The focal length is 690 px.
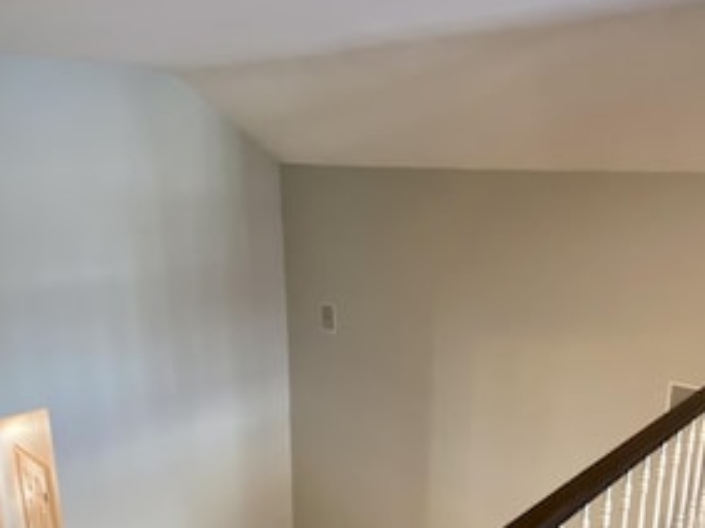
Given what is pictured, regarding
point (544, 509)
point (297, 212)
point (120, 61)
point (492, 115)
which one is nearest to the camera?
point (544, 509)

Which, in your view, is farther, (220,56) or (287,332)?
(287,332)

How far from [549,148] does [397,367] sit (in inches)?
94.3

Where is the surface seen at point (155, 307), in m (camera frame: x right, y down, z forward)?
(-1.60, 0.40, 5.95)

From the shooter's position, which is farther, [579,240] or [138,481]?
[138,481]

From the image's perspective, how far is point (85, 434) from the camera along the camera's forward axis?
5.64m

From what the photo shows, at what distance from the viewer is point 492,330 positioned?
5.12 metres

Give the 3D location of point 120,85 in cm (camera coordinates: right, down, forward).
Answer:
(-168, -127, 557)

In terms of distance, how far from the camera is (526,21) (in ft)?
10.1

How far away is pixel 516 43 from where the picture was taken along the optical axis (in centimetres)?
346

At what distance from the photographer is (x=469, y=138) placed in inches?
183

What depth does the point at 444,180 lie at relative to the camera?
5.34m

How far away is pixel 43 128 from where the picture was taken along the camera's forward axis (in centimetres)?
524

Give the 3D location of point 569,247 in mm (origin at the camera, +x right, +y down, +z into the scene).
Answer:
(1498, -96, 4609)

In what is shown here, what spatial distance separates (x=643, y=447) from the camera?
5.99ft

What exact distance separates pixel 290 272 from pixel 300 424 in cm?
155

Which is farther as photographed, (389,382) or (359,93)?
(389,382)

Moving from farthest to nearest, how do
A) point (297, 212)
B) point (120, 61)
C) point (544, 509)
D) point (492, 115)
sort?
1. point (297, 212)
2. point (120, 61)
3. point (492, 115)
4. point (544, 509)

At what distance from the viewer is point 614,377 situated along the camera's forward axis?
4388 millimetres

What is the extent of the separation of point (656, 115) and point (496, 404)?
2.46 metres

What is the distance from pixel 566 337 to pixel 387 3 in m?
2.70

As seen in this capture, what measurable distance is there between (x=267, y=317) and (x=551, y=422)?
3.07 metres

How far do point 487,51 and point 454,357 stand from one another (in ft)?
8.39
